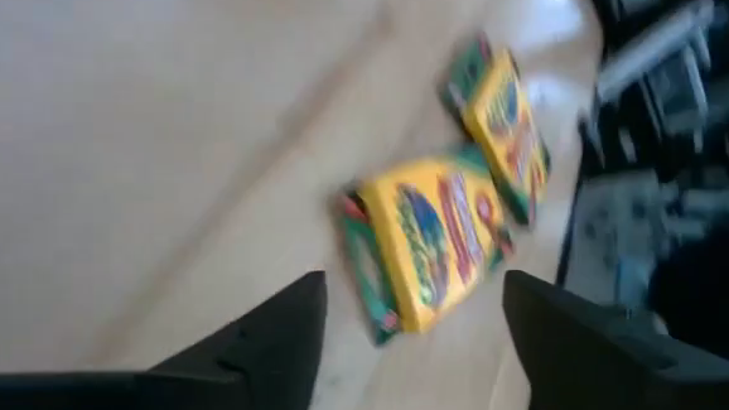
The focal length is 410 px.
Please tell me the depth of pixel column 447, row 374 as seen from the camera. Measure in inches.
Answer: The depth is 8.3 in.
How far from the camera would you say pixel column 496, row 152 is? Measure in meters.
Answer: Pixel column 496, row 152 sits about 0.256 m away.
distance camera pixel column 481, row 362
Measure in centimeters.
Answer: About 23.5 cm from the camera.
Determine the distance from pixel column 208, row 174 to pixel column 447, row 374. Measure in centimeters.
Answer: I'd say 15.6 cm.
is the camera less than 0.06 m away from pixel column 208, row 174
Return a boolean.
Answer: False
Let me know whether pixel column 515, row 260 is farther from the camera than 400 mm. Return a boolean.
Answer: False
